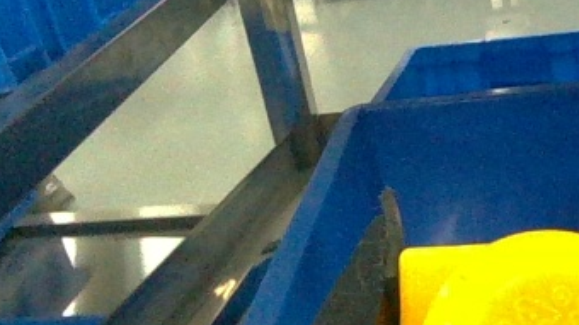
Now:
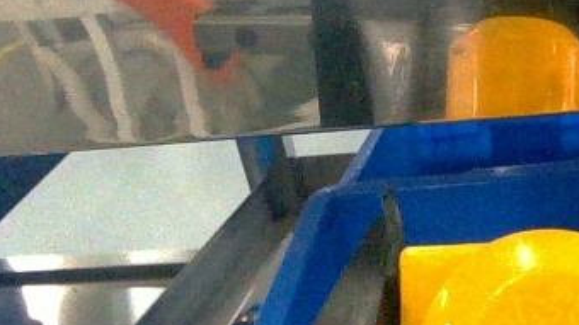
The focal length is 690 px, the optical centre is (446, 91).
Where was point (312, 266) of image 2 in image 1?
[340, 161]
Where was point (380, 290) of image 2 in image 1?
on the gripper
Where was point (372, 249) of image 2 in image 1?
on the gripper
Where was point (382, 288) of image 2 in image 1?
on the gripper
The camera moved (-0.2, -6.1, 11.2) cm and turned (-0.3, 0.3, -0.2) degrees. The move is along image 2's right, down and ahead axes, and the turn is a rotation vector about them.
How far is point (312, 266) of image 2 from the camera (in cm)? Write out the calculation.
Match in image 1: (340, 161)
Lens distortion: small
Without the rotation = (340, 161) rotated by (0.3, -0.3, 0.2) degrees = (336, 157)
Parallax in y = 157 − 266 = -109 px
Pixels from centre = 157 − 91 = 66 px
Depth = (focal length × move down − pixels from centre × move ahead) ÷ parallax = (690 × (-6.1) − 66 × 11.2) ÷ (-109) = (-4209 − 739.2) ÷ (-109) = -4948.2 ÷ (-109) = 45.4 cm
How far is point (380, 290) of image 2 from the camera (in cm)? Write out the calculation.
Match in image 1: it moves with the camera, so can't triangulate
Depth ≈ 7.4 cm
